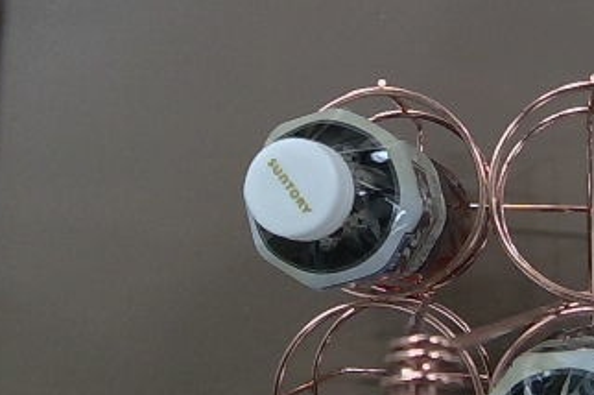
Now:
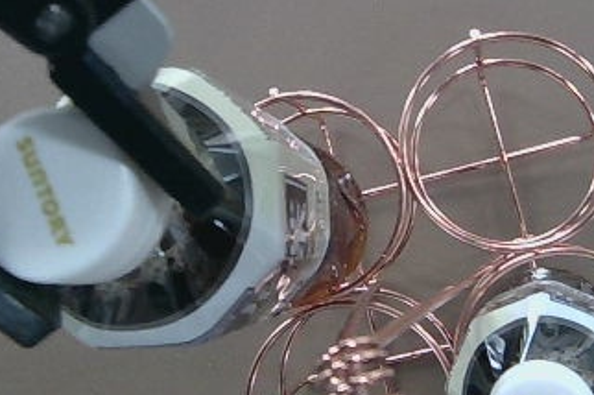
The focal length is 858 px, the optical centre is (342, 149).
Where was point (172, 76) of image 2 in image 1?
moved
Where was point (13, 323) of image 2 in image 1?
moved
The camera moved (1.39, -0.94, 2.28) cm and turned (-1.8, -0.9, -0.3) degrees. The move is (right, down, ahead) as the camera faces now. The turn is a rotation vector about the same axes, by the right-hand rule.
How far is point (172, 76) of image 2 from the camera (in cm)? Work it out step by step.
Match in image 1: it moved, so can't triangulate
Estimated depth ≈ 18.1 cm
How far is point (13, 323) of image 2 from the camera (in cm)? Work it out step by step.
Match in image 1: it moved, so can't triangulate
Estimated depth ≈ 15.0 cm
